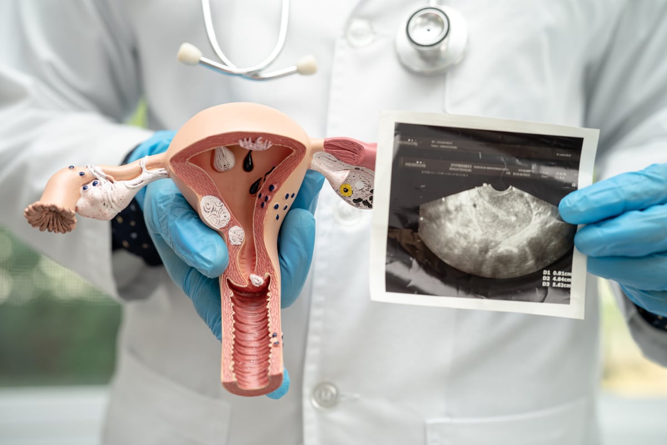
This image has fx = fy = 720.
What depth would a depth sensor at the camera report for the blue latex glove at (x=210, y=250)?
13.6 inches

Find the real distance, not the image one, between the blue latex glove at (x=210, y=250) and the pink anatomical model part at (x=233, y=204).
1.4 inches

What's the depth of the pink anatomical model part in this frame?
14.7 inches

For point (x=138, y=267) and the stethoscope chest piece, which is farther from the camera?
point (x=138, y=267)

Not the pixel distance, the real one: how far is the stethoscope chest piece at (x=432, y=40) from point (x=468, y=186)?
3.6 inches

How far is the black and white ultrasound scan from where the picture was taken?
14.5 inches

